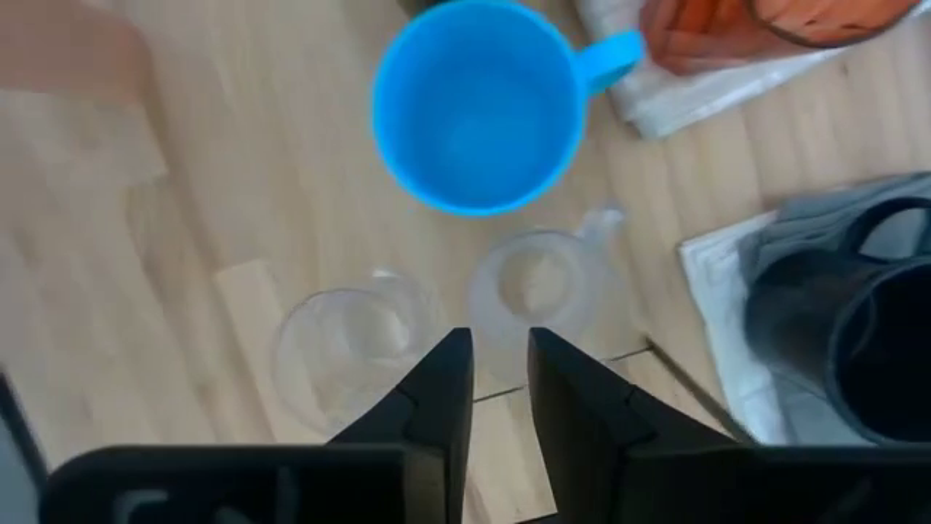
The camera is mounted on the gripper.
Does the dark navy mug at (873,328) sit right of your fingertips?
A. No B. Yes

B.

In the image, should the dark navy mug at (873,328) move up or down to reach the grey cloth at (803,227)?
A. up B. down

A.

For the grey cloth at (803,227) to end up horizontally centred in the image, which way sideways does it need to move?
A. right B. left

B.

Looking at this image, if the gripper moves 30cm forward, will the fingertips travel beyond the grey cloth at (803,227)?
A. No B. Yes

B.

